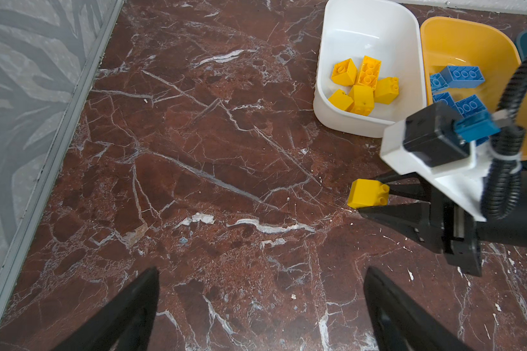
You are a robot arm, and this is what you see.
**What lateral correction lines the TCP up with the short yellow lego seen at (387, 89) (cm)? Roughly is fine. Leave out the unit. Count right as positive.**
+22

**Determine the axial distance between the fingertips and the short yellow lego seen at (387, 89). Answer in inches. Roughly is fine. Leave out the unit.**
12

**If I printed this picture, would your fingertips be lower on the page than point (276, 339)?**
no

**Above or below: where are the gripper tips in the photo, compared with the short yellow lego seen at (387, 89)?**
below

